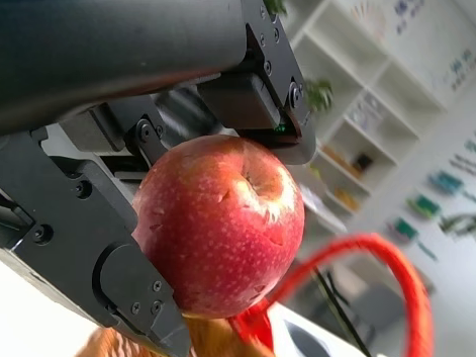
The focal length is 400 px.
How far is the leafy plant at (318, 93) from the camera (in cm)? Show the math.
Actual size ~ 30.4 cm
Edge pixels: (318, 79), (318, 111)
Size in pixels = 111 - 79 = 32 px
Distance from the camera = focal length * actual size / size in pixels = 400 * 30.4 / 32 = 380.0 cm
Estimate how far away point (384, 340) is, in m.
3.002
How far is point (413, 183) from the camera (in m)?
3.518
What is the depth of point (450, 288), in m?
2.754
